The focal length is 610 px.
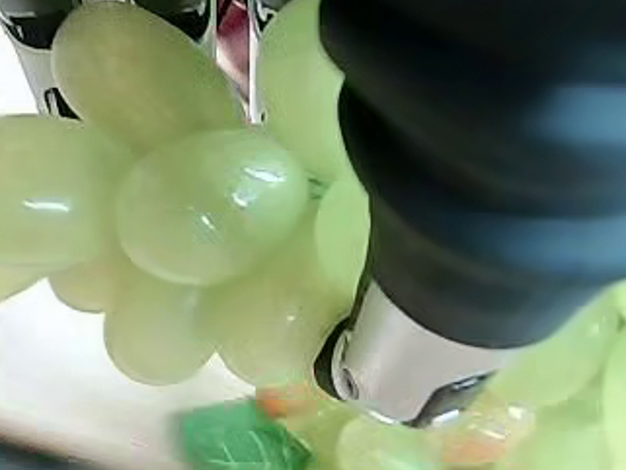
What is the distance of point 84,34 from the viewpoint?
10.4cm

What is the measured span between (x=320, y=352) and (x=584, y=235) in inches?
2.11

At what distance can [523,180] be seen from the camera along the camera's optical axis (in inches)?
2.30

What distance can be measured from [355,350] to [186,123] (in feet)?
0.153

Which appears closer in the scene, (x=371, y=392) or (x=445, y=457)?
(x=371, y=392)

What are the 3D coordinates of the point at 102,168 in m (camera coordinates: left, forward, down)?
(0.035, 0.102, -0.011)

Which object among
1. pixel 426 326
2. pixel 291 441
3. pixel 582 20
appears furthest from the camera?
pixel 291 441

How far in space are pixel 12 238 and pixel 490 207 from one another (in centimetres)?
7.4

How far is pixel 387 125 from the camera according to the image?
67 mm

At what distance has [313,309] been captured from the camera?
4.13 inches

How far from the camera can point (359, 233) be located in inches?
4.07

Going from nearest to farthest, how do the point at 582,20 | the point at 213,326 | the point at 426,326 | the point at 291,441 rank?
the point at 582,20
the point at 426,326
the point at 213,326
the point at 291,441

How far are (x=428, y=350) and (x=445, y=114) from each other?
37 millimetres

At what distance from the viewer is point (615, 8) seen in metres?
0.050

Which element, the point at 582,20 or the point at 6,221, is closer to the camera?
the point at 582,20

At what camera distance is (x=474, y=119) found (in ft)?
0.187

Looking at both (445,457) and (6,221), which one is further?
(445,457)

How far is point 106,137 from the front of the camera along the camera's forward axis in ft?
0.343

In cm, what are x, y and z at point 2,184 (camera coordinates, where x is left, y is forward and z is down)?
(4.9, 9.5, -0.8)

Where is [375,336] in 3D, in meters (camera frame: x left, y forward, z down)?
(-0.009, 0.088, 0.015)

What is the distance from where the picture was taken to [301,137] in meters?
0.109

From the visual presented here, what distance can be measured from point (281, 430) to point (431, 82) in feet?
0.500

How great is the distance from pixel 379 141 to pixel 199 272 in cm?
4.3
